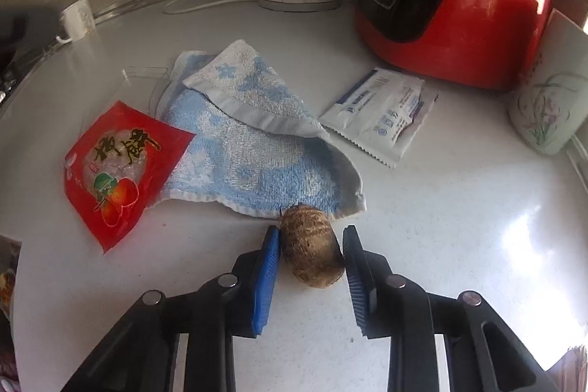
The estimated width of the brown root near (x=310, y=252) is 0.026 m.
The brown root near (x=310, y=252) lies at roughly 0.109 m from the camera.
